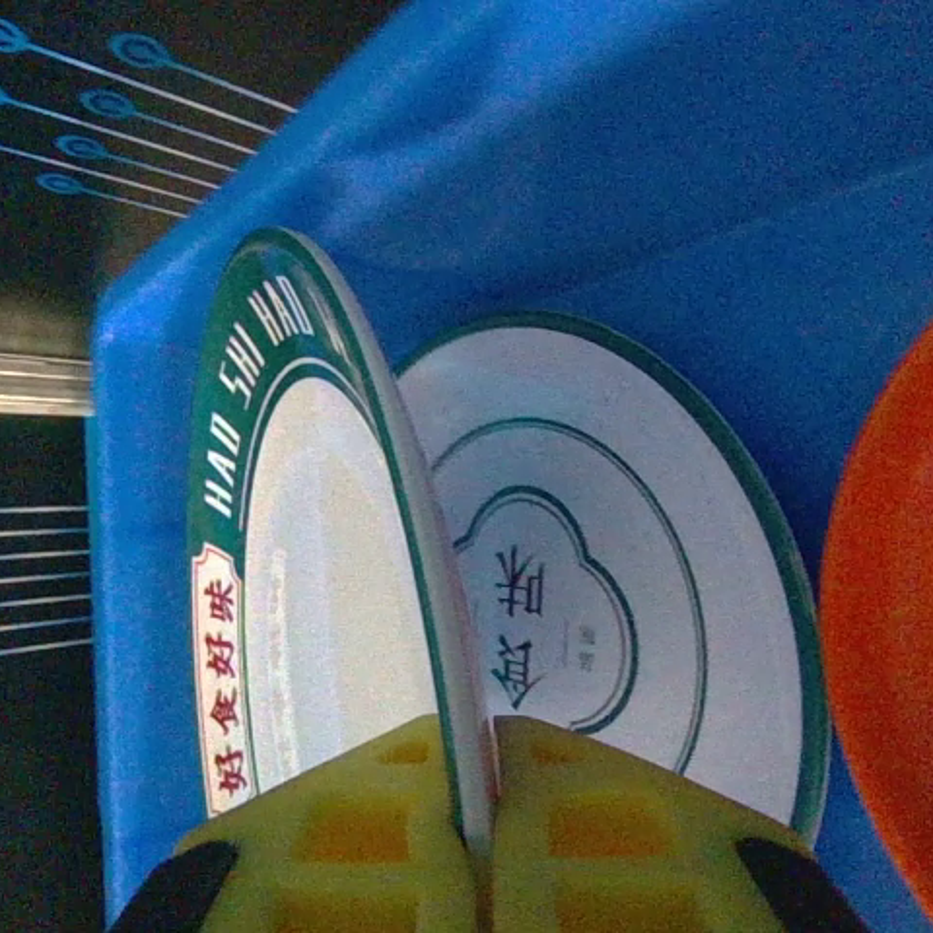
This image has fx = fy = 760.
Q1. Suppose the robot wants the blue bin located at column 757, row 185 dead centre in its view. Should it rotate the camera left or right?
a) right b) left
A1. a

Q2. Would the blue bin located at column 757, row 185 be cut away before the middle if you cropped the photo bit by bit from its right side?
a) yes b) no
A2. a

